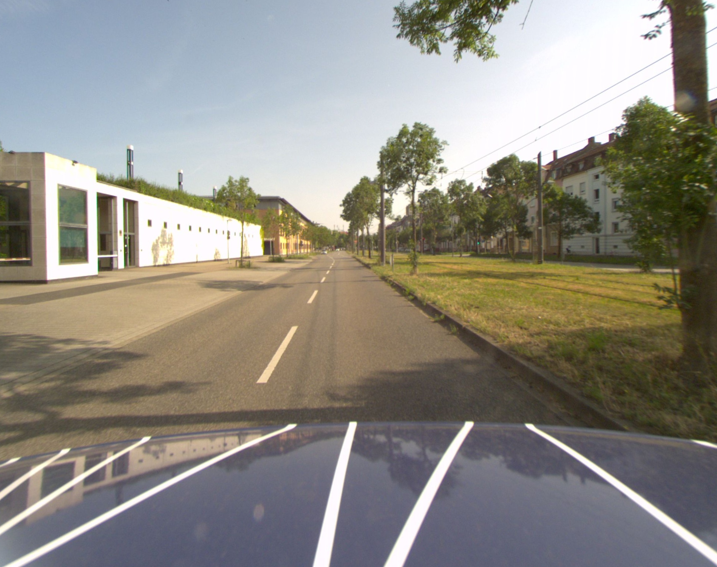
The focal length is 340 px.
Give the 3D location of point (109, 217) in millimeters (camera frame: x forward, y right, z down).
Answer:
(24511, -18231, -4812)

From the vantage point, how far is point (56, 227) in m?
14.7

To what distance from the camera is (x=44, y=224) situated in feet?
46.3

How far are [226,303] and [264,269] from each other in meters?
16.5

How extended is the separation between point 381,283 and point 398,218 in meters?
13.7

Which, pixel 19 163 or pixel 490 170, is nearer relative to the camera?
pixel 19 163

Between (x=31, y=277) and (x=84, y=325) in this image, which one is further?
(x=31, y=277)

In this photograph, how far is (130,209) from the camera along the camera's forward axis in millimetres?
24475

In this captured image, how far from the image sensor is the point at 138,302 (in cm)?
1112

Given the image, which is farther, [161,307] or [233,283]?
[233,283]

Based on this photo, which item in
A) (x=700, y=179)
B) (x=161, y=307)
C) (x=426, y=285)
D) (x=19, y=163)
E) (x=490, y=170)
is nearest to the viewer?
(x=700, y=179)

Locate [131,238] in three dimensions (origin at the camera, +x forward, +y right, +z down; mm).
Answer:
(24662, -16603, -3310)

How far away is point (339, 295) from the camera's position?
40.7 feet

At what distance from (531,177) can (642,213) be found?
29.1 metres

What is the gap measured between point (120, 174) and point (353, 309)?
24.9 metres

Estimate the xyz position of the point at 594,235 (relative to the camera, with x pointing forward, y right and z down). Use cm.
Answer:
(4752, 3257, -679)

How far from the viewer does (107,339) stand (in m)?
6.90

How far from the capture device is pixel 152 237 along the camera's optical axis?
86.9 feet

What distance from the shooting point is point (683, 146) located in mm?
2909

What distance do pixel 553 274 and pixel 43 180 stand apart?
2350cm

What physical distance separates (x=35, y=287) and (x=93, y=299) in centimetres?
535

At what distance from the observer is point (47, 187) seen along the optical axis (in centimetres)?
1403

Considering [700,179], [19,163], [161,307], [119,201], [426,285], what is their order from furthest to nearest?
[119,201] > [19,163] > [426,285] > [161,307] > [700,179]
